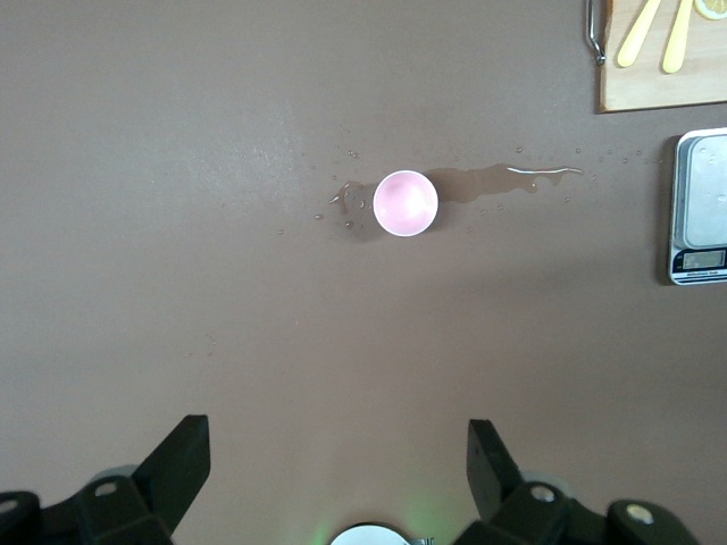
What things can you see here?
There is a round cup, a puddle of liquid, a kitchen scale, a wooden board with two utensils and a lemon slice, a round white object at the bottom edge, and black gripper parts.

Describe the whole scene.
A camera looks down on a plain surface where a small round cup sits in the middle of some spilled liquid. A wooden board with utensils and part of a digital scale are along the right side. Black gripper parts reach in from the bottom corners.

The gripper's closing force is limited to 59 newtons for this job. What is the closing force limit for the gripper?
The gripper's closing force limit is 59 newtons.

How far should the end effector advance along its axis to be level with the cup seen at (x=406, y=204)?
~404 millimeters

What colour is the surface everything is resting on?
Greyish brown

